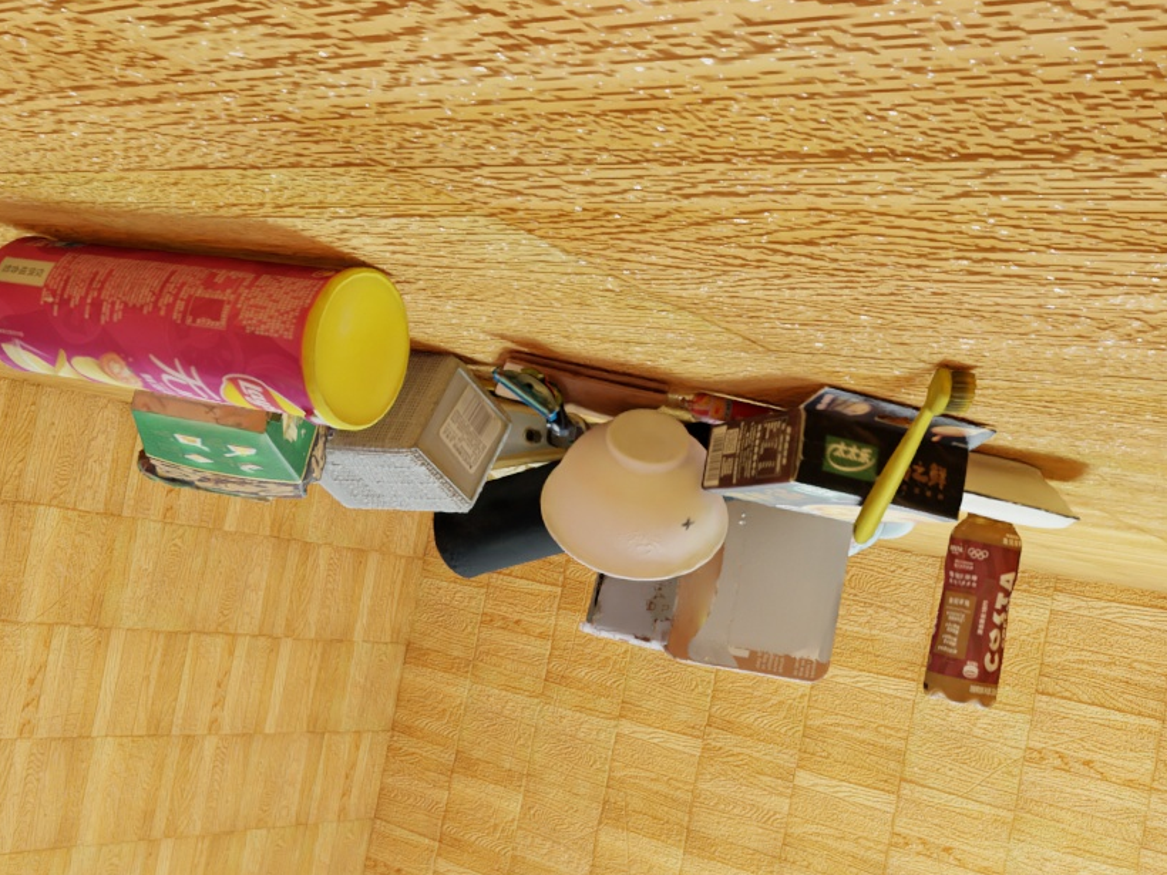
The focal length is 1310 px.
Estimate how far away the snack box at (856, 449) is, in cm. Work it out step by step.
Edge pixels: (711, 430), (966, 478)
Actual span across the line of sight ≈ 14.7 cm
Apparent span = √((966 - 711)² + (478 - 430)²) = 259 px
Distance = focal length × actual span / apparent span = 1310 × 14.7 / 259 = 74.4 cm
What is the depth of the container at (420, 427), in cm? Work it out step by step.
Edge pixels: (330, 432), (507, 432)
Actual span across the line of sight ≈ 11.8 cm
Apparent span = 507 - 330 = 177 px
Distance = focal length × actual span / apparent span = 1310 × 11.8 / 177 = 87.3 cm
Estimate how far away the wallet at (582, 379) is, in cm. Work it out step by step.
Edge pixels: (496, 363), (667, 399)
Actual span across the line of sight ≈ 11.0 cm
Apparent span = √((667 - 496)² + (399 - 363)²) = 175 px
Distance = focal length × actual span / apparent span = 1310 × 11.0 / 175 = 82.3 cm
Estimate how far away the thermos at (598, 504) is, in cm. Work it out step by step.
Edge pixels: (453, 571), (705, 446)
Actual span across the line of sight ≈ 20.3 cm
Apparent span = √((705 - 453)² + (571 - 446)²) = 281 px
Distance = focal length × actual span / apparent span = 1310 × 20.3 / 281 = 94.6 cm
